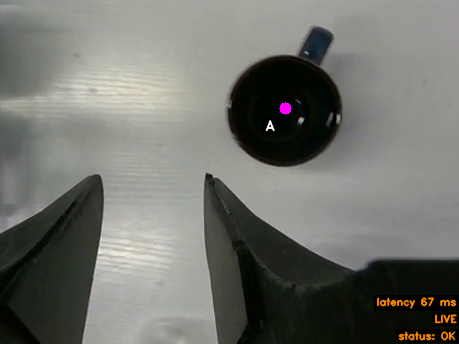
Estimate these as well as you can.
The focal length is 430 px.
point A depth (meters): 0.314
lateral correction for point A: right
